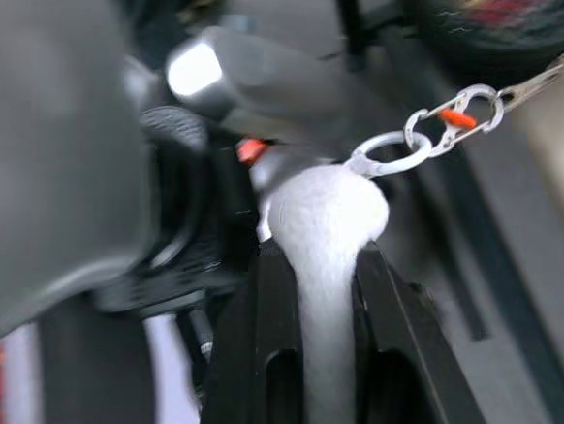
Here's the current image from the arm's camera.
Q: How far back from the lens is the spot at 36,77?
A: 9.7 cm or so.
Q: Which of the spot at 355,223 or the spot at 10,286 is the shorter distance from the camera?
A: The spot at 355,223 is in front.
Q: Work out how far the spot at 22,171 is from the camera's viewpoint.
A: That's 9.7 cm.
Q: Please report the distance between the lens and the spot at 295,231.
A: I'd estimate 8.0 cm.
